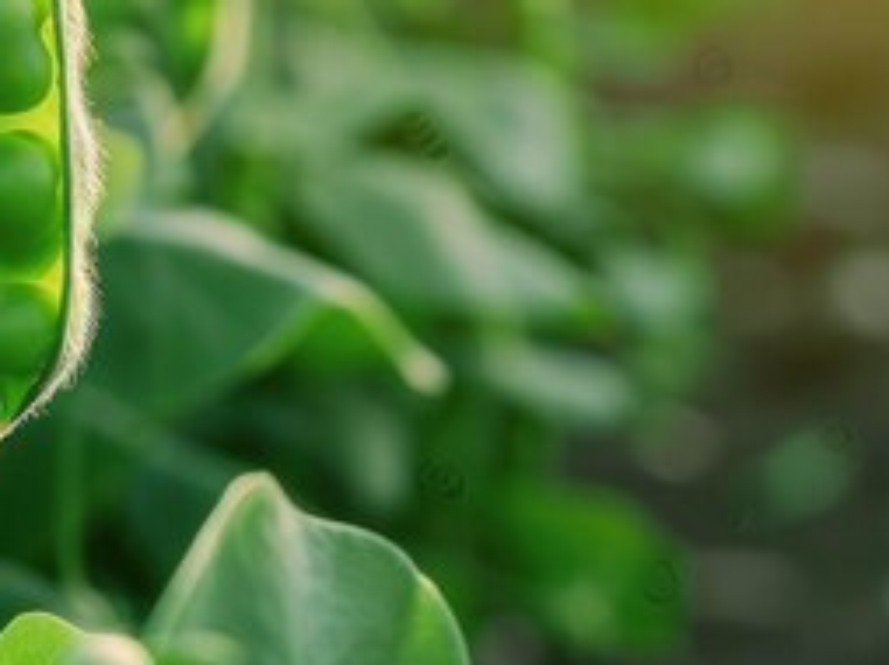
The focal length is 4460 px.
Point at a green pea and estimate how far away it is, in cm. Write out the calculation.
Location: (15, 197)
Edges: (12, 131), (22, 260)
Size in pixels = √((22 − 12)² + (260 − 131)²) = 129 px
True size ≈ 1.0 cm
Distance = focal length × true size ÷ size in pixels = 4460 × 1.0 ÷ 129 = 34.6 cm
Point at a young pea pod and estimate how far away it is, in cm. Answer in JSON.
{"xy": [15, 64], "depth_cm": 35.6}
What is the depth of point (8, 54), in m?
0.355
